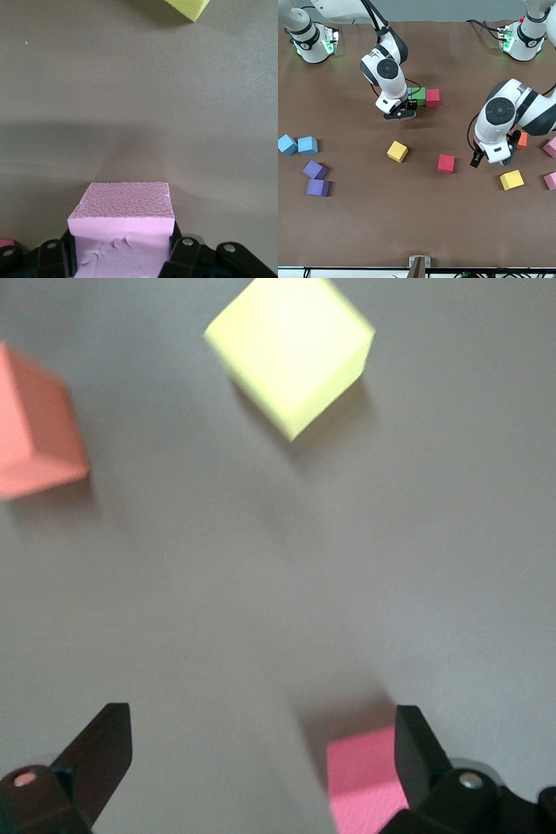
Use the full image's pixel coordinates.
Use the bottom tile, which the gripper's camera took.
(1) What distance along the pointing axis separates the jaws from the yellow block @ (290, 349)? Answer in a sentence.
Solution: The forward offset of the yellow block @ (290, 349) from the gripper's fingertips along the gripper's pointing direction is 7.6 cm.
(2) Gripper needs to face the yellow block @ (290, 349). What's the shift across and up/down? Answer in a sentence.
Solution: The planar move that aligns the end effector with the yellow block @ (290, 349) is 1.0 cm right and 16.3 cm up.
